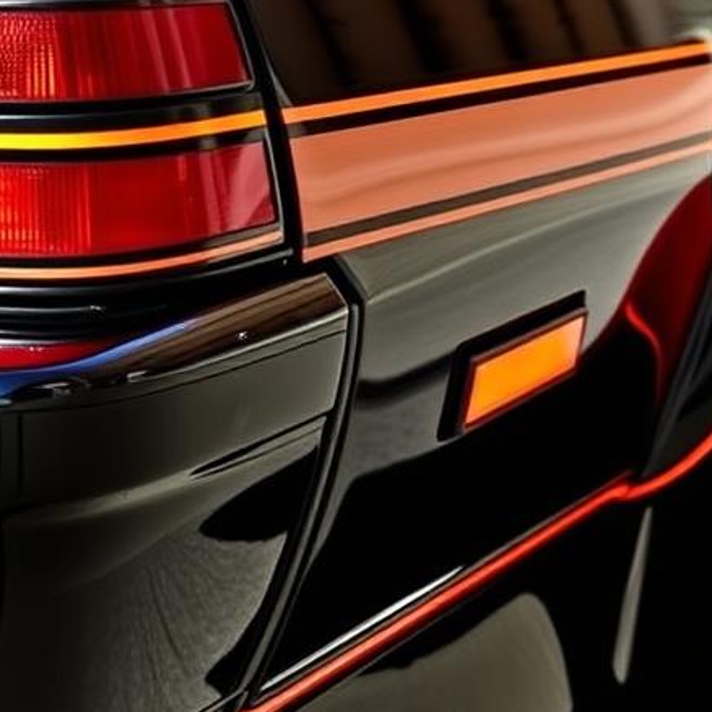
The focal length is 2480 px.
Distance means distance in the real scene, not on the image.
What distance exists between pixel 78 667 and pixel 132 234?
229 mm

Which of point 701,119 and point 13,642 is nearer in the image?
point 13,642

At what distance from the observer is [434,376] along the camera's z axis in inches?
61.1

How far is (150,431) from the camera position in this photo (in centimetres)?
129

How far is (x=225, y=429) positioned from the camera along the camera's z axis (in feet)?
4.38

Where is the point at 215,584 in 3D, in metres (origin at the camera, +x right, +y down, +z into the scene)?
(-0.08, 0.12, 1.37)

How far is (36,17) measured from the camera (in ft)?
4.31

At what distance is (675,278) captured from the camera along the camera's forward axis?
194 cm

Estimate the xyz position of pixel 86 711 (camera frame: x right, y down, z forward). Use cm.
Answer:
(-14, 19, 133)

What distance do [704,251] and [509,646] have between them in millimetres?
402

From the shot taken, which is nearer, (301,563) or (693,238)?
(301,563)

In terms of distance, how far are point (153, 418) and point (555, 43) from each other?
547mm

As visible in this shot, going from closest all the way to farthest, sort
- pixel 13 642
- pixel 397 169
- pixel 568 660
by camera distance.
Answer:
pixel 13 642 → pixel 397 169 → pixel 568 660

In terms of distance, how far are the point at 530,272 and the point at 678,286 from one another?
297mm

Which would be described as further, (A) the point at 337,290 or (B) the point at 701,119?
(B) the point at 701,119

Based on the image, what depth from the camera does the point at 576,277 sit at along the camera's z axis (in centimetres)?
176

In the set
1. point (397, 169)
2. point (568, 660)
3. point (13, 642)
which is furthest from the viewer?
point (568, 660)

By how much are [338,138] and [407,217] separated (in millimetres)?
89

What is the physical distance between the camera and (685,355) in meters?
1.96

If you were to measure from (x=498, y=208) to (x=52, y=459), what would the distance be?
47cm

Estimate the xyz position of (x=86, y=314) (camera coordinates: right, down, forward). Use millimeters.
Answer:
(-142, -22, 1311)

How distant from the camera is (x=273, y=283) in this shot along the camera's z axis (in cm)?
139

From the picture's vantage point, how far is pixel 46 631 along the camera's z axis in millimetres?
1288
